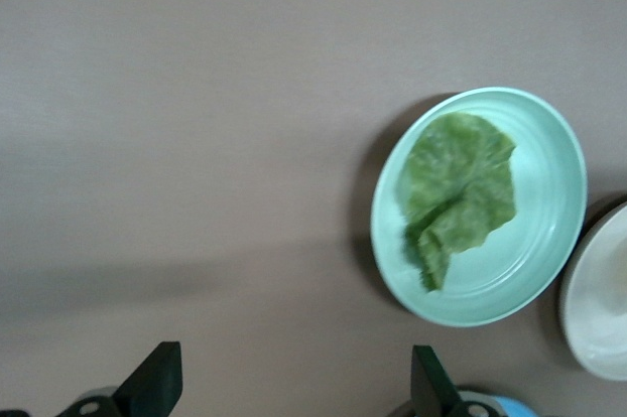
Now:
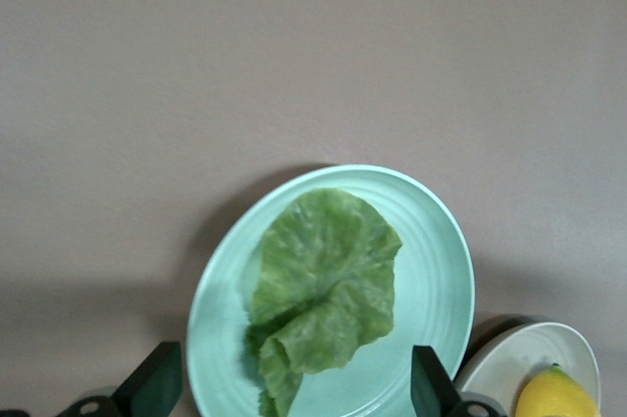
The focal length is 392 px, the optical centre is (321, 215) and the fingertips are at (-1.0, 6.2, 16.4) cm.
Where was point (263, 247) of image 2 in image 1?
[409, 167]
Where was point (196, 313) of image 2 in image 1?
[376, 220]
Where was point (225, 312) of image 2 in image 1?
[389, 218]
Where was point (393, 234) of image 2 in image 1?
[506, 139]
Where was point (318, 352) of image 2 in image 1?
[460, 237]
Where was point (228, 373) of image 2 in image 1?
[398, 260]
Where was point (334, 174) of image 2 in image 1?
[456, 101]
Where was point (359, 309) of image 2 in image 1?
[486, 202]
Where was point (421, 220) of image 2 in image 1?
[531, 123]
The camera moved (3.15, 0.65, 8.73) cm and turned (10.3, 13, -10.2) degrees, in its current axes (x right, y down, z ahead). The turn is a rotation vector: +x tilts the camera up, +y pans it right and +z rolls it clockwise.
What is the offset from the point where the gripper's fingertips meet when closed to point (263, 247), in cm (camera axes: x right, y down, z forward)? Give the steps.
In image 1: (409, 167)
Lens distortion: small
Corrected for the turn = (409, 167) rotated by (-10.3, -13, 10.2) degrees = (319, 246)
Parallax in x = 319 − 263 = 56 px
Pixels from centre = 319 − 321 = -2 px
Depth = (focal length × move right − pixels from centre × move ahead) / parallax = (392 × 3.15 − (-2) × 8.73) / 56 = (1234.8 − (-17.46)) / 56 = 1252.26 / 56 = 22.4 cm
Right of the camera = (x − centre x) × depth / focal length = (263 − 321) × 22.4 / 392 = -3.3 cm
Down from the camera = (y − centre y) × depth / focal length = (247 − 215) × 22.4 / 392 = 1.8 cm
Offset = (right, down, depth) − fingertips = (-3.3, 1.8, 22.4) − (-1.0, 6.2, 16.4) = (-2.3, -4.4, 6.0) cm
Between the fingers? no
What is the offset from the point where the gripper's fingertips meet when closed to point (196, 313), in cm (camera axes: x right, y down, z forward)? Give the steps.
In image 1: (376, 220)
Lens distortion: small
Corrected for the turn = (376, 220) rotated by (-10.3, -13, 10.2) degrees = (279, 293)
Parallax in x = 279 − 196 = 83 px
Pixels from centre = 279 − 321 = -42 px
Depth = (focal length × move right − pixels from centre × move ahead) / parallax = (392 × 3.15 − (-42) × 8.73) / 83 = (1234.8 − (-366.66)) / 83 = 1601.46 / 83 = 19.3 cm
Right of the camera = (x − centre x) × depth / focal length = (196 − 321) × 19.3 / 392 = -6.2 cm
Down from the camera = (y − centre y) × depth / focal length = (313 − 215) × 19.3 / 392 = 4.8 cm
Offset = (right, down, depth) − fingertips = (-6.2, 4.8, 19.3) − (-1.0, 6.2, 16.4) = (-5.2, -1.4, 2.9) cm
Between the fingers? no
